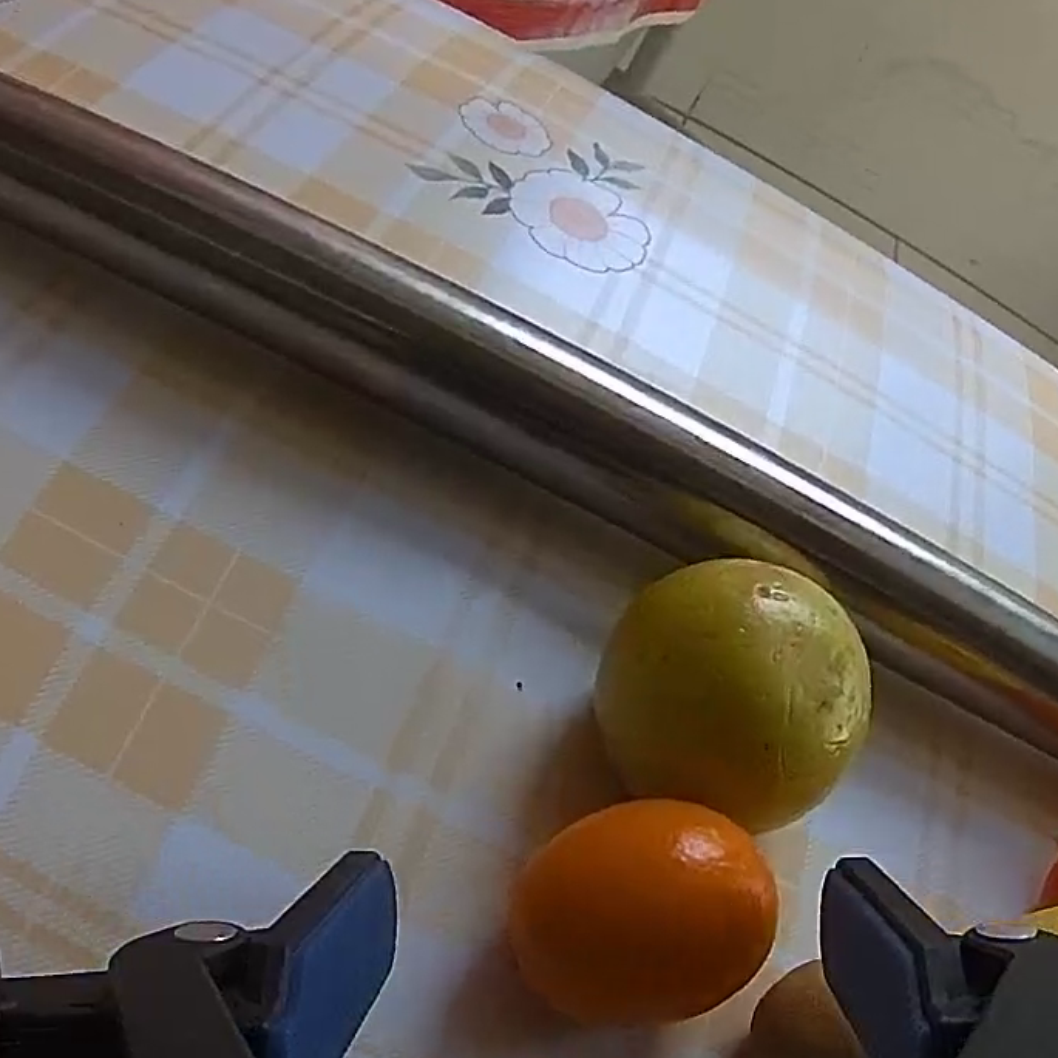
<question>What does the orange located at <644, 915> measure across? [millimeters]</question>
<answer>~41 mm</answer>
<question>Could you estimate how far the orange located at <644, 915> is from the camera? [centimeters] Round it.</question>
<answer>~16 cm</answer>
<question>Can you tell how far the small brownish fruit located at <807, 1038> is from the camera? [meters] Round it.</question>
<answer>~0.17 m</answer>
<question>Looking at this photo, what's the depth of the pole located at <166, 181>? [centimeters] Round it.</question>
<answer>~20 cm</answer>
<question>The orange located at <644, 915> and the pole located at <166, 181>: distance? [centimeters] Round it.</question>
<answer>~16 cm</answer>
